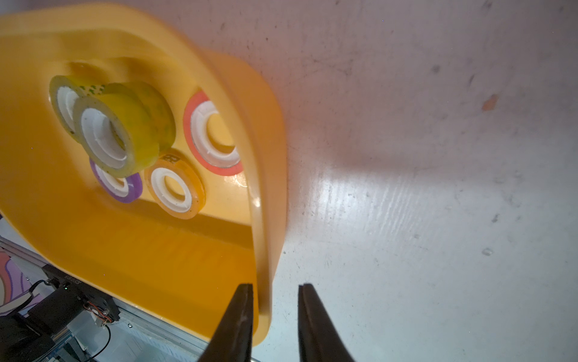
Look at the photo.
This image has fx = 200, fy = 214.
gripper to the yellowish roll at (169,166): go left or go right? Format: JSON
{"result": "left"}
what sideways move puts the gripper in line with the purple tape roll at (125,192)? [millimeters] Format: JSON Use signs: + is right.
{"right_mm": -152}
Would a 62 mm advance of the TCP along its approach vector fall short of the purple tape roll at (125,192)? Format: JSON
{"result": true}
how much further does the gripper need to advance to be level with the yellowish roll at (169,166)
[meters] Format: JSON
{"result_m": 0.084}
